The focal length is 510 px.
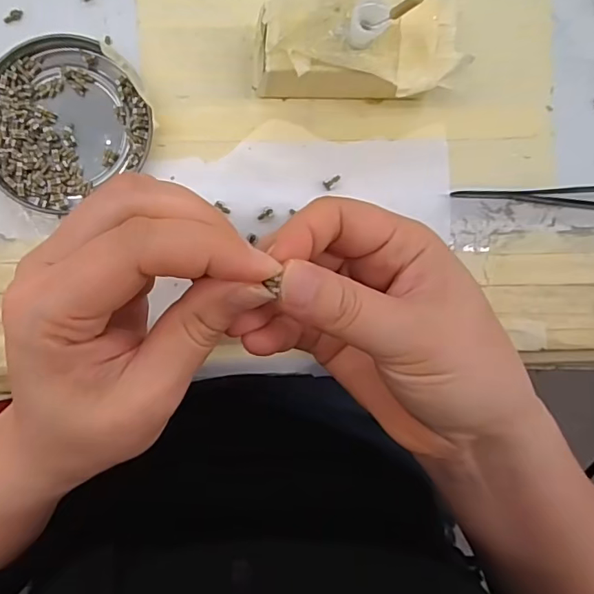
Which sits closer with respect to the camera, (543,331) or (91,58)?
(91,58)

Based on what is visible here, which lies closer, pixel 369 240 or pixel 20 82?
pixel 369 240

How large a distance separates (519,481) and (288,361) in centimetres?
10.6

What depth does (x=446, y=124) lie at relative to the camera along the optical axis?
253 millimetres

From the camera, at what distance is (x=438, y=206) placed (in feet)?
0.829

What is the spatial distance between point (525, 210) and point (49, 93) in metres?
0.232

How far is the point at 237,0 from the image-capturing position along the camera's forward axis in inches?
9.28

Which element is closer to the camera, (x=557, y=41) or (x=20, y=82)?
(x=20, y=82)

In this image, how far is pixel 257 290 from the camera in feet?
0.507

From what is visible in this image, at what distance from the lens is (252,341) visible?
18.1 centimetres

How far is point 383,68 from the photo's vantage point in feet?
0.705

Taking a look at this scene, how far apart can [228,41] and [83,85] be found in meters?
0.071

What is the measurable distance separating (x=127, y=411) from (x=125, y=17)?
0.605 feet

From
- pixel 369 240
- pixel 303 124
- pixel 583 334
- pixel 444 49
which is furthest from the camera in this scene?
pixel 583 334

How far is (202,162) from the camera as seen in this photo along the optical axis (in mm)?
235

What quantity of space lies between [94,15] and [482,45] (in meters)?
0.184

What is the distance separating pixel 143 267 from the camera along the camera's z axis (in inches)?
5.52

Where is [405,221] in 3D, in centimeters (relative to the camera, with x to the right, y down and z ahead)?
(3.9, -2.9, 20.2)

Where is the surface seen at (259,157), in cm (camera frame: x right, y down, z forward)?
(-1.9, -6.6, 23.9)

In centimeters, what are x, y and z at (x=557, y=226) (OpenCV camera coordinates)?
(12.1, -3.5, 26.5)

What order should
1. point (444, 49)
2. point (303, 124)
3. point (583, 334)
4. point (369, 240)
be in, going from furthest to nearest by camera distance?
point (583, 334) > point (303, 124) > point (444, 49) > point (369, 240)

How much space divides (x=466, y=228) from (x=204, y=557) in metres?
0.190

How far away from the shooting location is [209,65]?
235 mm
